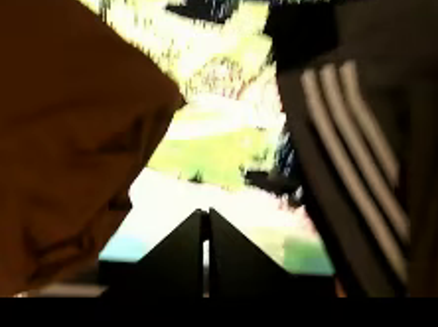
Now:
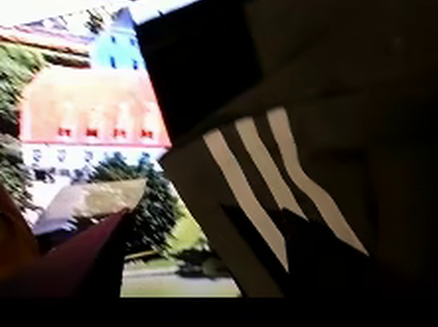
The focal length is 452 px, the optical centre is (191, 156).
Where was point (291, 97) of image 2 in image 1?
[360, 55]
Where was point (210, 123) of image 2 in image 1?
[308, 61]
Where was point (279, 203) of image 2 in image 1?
[340, 119]
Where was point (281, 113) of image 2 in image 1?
[353, 62]
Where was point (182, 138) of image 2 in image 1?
[289, 67]
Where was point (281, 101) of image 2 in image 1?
[354, 56]
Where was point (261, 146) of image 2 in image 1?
[338, 79]
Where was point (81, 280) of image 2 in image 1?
on the gripper
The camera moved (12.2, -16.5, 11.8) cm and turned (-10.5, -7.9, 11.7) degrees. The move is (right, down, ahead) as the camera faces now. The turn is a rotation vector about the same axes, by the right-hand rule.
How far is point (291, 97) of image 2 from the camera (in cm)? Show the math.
Match in image 1: (360, 55)
Lens distortion: small
With the camera's turn undone = (360, 55) rotated by (10.5, 7.9, -11.7) degrees = (413, -91)
Shift in y = -91 - 97 = -188 px
Pixels from centre = -91 - 156 = -247 px
Depth = (focal length * move down - pixels from centre * move ahead) / shift = (452 * (-16.5) - (-247) * 11.8) / (-188) = (-7458 - (-2914.6)) / (-188) = -4543.4 / (-188) = 24.2 cm
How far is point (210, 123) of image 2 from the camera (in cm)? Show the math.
Match in image 1: (308, 61)
Lens distortion: small
With the camera's turn undone = (308, 61) rotated by (10.5, 7.9, -11.7) degrees = (354, -68)
Shift in y = -68 - 123 = -191 px
Pixels from centre = -68 - 156 = -224 px
Depth = (focal length * move down - pixels from centre * move ahead) / shift = (452 * (-16.5) - (-224) * 11.8) / (-191) = (-7458 - (-2643.2)) / (-191) = -4814.8 / (-191) = 25.2 cm
